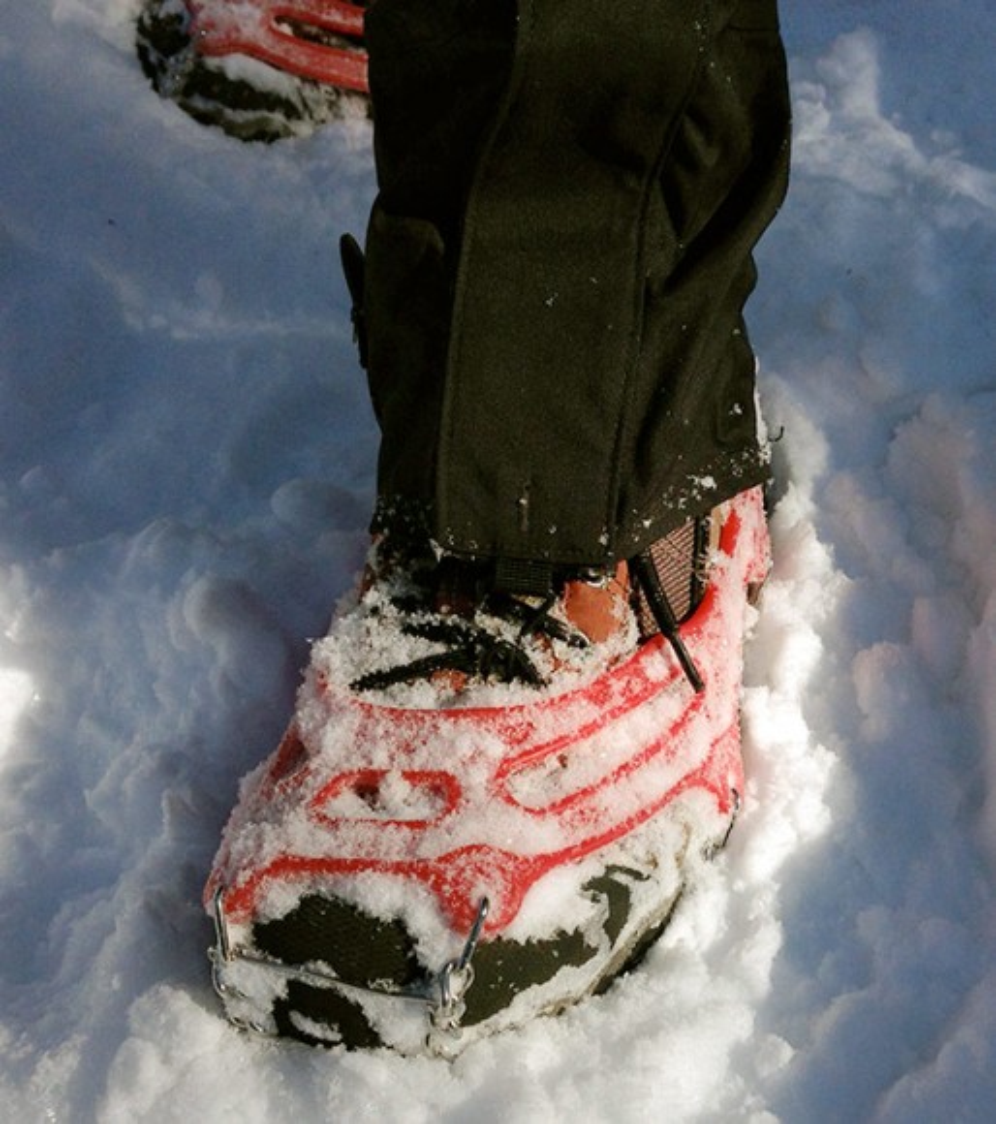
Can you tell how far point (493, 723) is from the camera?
63.7 cm
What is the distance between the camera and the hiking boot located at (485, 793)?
63.0 cm
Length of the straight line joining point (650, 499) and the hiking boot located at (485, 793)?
10.7 cm
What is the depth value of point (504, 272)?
59.1 cm
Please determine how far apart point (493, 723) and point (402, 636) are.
4.4 cm
